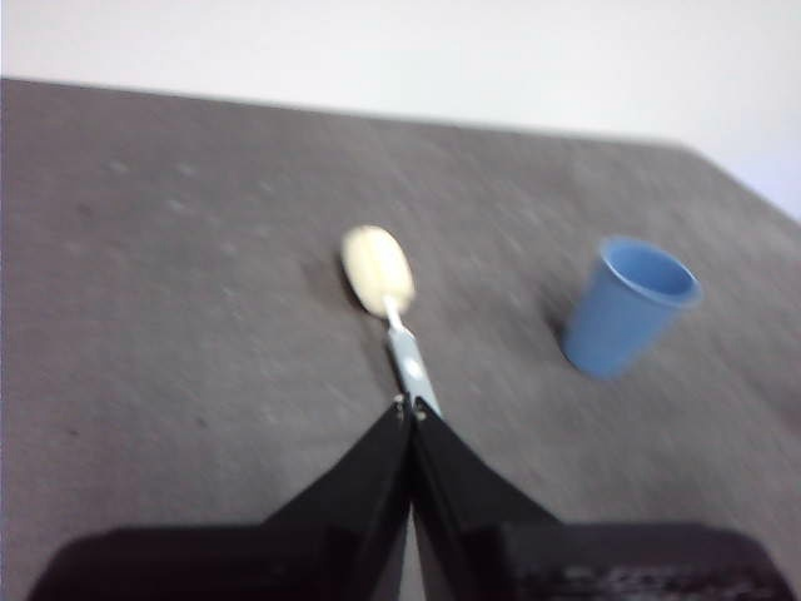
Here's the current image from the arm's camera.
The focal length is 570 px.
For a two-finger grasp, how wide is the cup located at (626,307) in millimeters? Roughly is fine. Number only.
72

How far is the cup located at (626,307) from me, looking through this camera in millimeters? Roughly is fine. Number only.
452

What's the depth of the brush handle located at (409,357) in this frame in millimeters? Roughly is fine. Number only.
438

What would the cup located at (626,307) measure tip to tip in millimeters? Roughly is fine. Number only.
123

